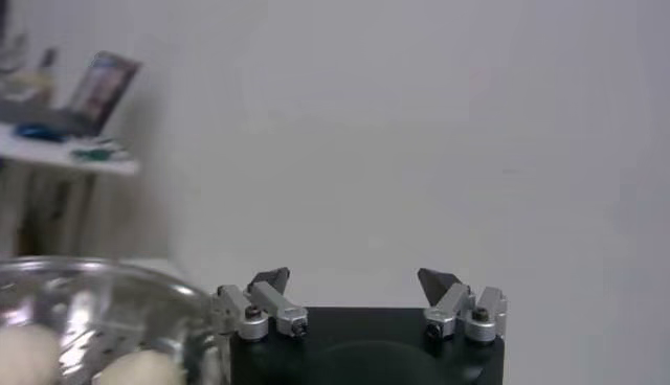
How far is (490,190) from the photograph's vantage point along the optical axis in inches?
15.85

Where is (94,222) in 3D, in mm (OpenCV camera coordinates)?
(-950, 110, 1323)

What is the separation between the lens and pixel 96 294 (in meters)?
0.387

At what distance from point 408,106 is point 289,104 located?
27.1cm

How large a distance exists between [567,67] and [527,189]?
5.31 inches

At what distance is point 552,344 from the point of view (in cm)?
34.2

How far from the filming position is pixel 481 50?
0.427 meters

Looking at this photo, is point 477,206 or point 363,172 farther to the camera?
point 363,172

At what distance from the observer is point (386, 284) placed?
1.596ft

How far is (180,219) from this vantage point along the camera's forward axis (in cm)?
92.0

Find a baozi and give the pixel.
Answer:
(143, 368)

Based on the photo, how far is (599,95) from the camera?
33.8cm

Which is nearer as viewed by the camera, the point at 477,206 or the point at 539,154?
the point at 539,154

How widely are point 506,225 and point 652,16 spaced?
0.240 m

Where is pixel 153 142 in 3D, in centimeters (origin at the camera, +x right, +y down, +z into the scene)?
(-58.1, -16.0, 106.7)

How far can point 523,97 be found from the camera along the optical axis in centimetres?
38.5

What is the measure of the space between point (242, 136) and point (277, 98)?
133 millimetres

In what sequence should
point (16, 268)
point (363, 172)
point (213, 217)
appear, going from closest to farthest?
point (16, 268) < point (363, 172) < point (213, 217)
